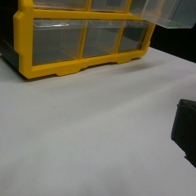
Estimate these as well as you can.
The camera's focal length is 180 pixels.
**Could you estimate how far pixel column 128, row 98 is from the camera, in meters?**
It's about 0.334 m away.

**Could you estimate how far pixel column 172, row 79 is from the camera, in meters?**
It's about 0.462 m away.

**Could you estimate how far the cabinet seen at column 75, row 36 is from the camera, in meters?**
It's about 0.345 m away.

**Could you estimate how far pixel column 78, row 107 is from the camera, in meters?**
It's about 0.274 m away.

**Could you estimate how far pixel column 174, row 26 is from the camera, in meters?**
It's about 0.383 m away.

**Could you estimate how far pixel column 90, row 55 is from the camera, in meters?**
It's about 0.403 m away.

